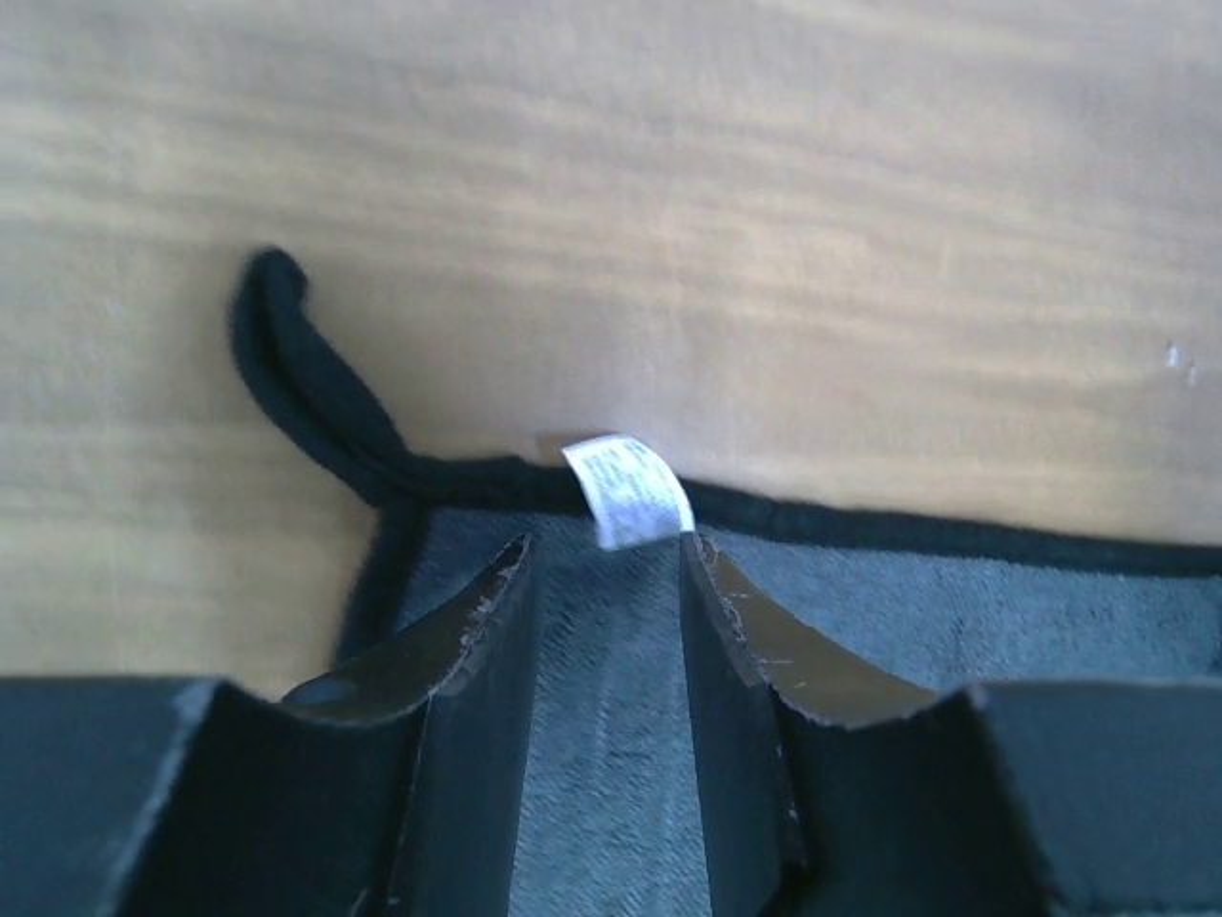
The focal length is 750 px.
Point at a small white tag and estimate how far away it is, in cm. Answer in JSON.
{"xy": [634, 491], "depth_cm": 15.5}
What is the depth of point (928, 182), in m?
0.18
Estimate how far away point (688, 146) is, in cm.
15.7
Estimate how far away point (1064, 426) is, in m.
0.20
